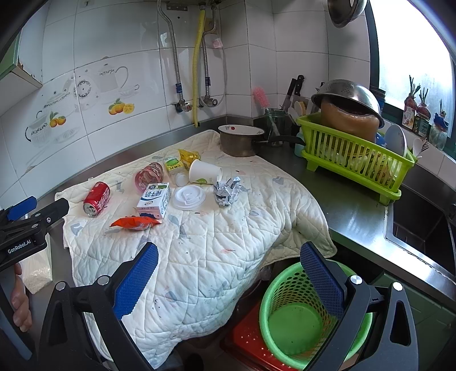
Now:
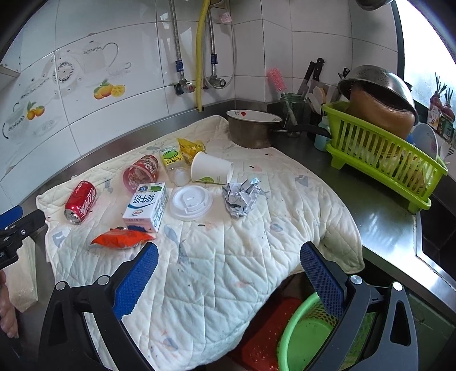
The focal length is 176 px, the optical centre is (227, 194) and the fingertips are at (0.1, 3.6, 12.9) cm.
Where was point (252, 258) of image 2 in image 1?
[234, 233]
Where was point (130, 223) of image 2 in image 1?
[142, 211]
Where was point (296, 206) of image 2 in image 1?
[270, 198]
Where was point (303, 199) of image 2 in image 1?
[277, 194]
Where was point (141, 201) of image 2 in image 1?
[151, 195]
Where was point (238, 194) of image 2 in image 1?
[223, 187]
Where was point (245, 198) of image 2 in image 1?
[229, 191]
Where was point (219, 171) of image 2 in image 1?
[211, 174]
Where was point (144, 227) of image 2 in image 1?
[153, 214]
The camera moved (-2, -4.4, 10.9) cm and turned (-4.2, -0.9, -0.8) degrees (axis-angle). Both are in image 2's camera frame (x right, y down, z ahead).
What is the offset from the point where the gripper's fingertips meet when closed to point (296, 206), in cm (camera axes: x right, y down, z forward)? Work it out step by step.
In image 1: (270, 198)
Lens distortion: too large to triangulate
Depth by eye ≈ 33.2 cm
Right of the camera ≈ 13.8 cm
Down from the camera ≈ 2.5 cm
From the fingertips = (right, down, depth) - fingertips = (13.8, 2.5, 33.2) - (0.1, 3.6, 12.9) = (13.7, -1.1, 20.3) cm
Would the fingertips close on that exact spot? no
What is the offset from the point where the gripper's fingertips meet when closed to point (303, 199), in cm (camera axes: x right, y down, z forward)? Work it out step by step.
In image 1: (277, 194)
Lens distortion: too large to triangulate
Depth by eye ≈ 34.4 cm
Right of the camera ≈ 16.0 cm
Down from the camera ≈ 1.2 cm
From the fingertips = (right, down, depth) - fingertips = (16.0, 1.2, 34.4) - (0.1, 3.6, 12.9) = (15.9, -2.4, 21.5) cm
Would the fingertips close on that exact spot? no
